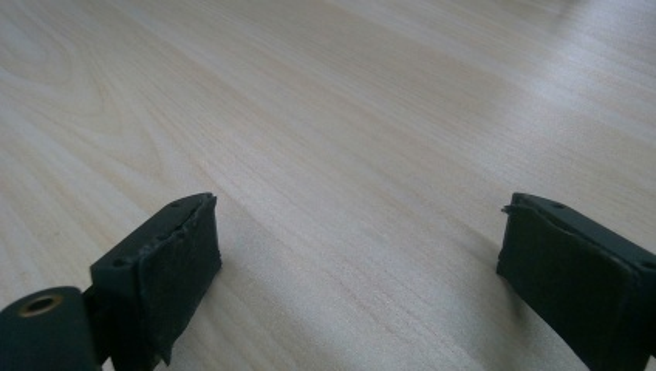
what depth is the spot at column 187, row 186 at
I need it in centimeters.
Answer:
The spot at column 187, row 186 sits about 11.8 cm away.
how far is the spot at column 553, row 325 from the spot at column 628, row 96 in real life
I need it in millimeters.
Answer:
They're about 131 mm apart.
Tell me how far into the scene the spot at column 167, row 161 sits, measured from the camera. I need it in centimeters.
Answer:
That's 12.4 cm.
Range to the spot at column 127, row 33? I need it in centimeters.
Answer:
Somewhere near 16.9 cm.
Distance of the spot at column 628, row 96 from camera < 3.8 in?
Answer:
no
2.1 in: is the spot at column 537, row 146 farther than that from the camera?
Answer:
yes
